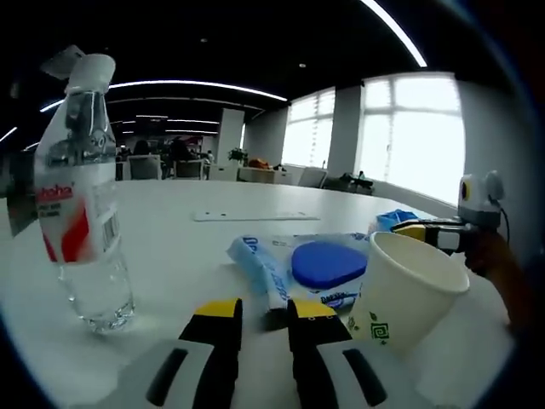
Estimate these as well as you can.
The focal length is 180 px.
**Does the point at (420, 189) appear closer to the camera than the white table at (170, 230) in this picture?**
No.

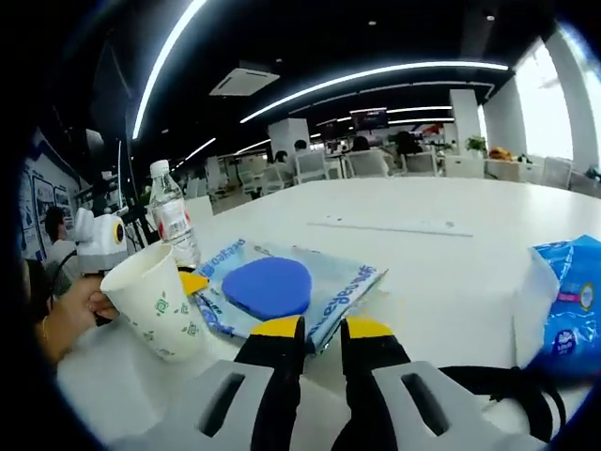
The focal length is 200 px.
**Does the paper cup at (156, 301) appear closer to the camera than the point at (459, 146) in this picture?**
Yes.

